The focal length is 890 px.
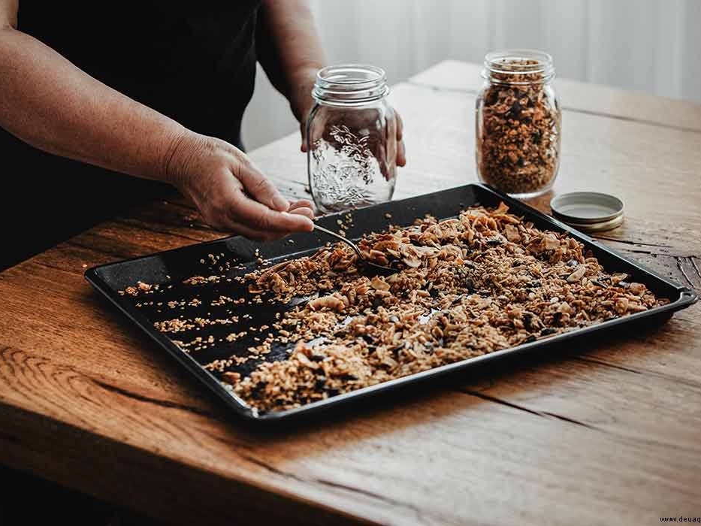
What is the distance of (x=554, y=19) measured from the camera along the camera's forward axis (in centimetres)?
270

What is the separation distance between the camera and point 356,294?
3.69 ft

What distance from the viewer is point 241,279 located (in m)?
1.20

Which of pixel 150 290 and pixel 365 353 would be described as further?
pixel 150 290

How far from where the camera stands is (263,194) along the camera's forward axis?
1.16 m

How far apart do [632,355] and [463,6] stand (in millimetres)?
2041

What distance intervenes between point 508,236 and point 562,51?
164cm

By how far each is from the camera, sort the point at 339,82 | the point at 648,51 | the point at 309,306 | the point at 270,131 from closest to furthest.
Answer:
the point at 309,306
the point at 339,82
the point at 648,51
the point at 270,131

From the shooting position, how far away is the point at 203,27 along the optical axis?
4.92 feet

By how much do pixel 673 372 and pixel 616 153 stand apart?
2.40ft

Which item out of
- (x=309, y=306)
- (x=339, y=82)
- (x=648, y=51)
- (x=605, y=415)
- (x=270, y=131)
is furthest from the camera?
(x=270, y=131)

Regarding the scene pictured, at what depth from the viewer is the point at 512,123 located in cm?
141

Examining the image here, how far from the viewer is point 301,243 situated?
130 centimetres

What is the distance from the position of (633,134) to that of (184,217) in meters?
0.87

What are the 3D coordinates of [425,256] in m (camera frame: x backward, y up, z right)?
(-1.20, 0.01, 0.10)

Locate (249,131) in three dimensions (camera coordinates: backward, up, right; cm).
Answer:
(-330, 49, -37)

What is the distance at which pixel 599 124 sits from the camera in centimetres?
176

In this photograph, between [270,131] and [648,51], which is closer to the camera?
[648,51]

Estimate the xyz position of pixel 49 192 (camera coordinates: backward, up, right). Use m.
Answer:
(-1.54, 0.12, -0.52)

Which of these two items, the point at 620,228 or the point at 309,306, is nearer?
the point at 309,306

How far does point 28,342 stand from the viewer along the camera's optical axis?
105 cm

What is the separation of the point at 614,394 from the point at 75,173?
1.01 meters

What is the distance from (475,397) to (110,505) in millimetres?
665
